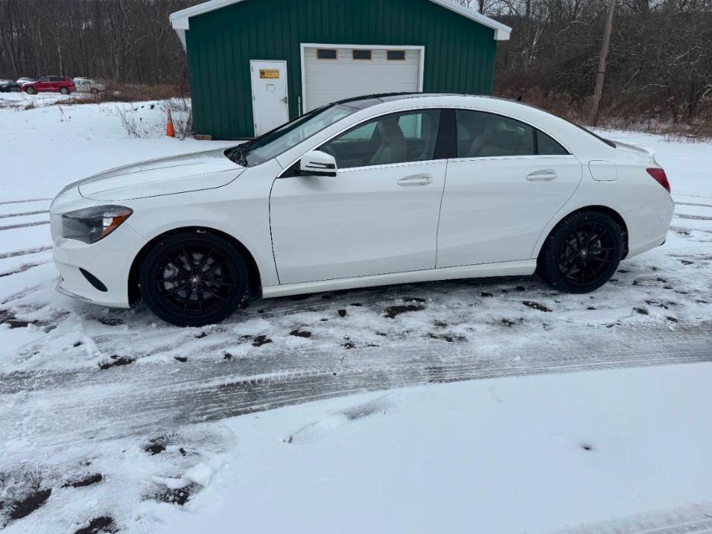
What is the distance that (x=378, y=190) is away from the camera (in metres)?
3.58

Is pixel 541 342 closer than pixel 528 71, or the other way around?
pixel 541 342

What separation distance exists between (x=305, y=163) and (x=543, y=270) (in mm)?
2114

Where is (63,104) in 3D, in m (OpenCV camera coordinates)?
(-15.00, -8.33, 26.60)

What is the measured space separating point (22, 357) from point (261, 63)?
38.6 ft

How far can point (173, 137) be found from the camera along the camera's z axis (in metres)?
14.1

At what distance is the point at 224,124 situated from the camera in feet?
45.4

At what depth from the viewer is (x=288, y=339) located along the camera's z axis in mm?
3442

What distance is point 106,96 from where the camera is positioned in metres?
29.5

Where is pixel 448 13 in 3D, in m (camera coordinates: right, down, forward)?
(2.44, -6.67, 13.47)

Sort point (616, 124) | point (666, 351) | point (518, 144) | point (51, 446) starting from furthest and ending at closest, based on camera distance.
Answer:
point (616, 124)
point (518, 144)
point (666, 351)
point (51, 446)

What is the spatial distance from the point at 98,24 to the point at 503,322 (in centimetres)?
7372

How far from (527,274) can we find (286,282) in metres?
1.91

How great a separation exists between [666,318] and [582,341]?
0.86 m

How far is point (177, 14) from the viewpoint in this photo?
40.7ft

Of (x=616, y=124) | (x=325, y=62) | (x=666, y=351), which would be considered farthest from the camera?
(x=616, y=124)

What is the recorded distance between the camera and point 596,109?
19.8 m

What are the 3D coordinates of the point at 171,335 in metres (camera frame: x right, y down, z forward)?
(-1.24, 0.46, 3.50)

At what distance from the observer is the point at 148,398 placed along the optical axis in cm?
283

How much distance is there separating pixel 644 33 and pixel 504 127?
24.2 meters

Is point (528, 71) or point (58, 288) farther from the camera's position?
point (528, 71)

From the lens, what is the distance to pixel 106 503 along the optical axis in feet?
6.92

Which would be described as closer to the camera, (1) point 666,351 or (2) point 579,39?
(1) point 666,351
